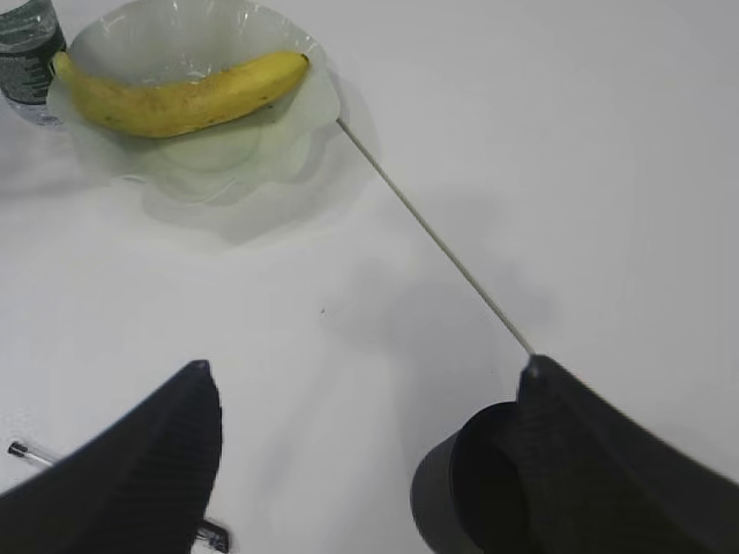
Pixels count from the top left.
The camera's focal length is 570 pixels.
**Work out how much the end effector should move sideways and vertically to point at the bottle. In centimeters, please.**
23.7cm left / 4.6cm up.

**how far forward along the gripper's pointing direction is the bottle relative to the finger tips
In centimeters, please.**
35.2cm.

